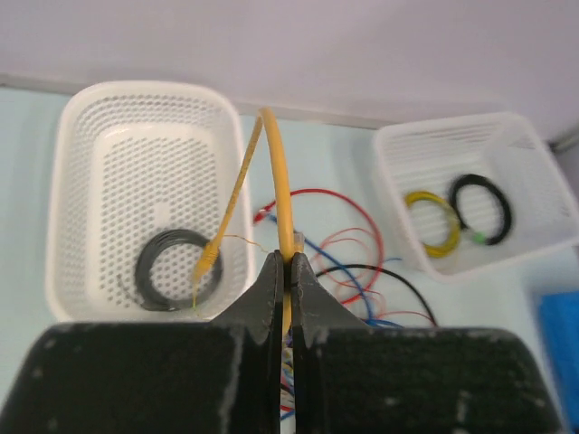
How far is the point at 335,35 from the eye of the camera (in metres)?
0.52

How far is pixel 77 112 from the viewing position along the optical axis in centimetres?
48.7

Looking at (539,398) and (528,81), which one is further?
(528,81)

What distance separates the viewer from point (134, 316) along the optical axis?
0.48 meters

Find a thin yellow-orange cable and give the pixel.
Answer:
(279, 180)

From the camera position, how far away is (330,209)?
2.013ft

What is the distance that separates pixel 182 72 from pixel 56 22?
0.575 feet

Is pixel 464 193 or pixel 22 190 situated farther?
pixel 464 193

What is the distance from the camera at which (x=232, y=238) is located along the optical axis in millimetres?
526

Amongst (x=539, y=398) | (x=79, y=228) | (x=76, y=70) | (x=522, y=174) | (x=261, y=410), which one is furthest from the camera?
(x=522, y=174)

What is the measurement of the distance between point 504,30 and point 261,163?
428mm

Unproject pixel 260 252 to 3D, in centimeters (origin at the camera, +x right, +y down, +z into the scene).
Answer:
(-5.1, 5.2, 55.6)

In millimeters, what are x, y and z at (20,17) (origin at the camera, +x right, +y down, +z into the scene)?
(-367, -272, 474)

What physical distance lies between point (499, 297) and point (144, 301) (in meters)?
0.60

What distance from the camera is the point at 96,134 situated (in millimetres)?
536

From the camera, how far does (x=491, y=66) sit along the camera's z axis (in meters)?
0.60

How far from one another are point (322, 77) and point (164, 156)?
0.977ft

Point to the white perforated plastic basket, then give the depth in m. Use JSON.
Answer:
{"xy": [146, 89], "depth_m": 0.521}

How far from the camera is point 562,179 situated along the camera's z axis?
0.63 m
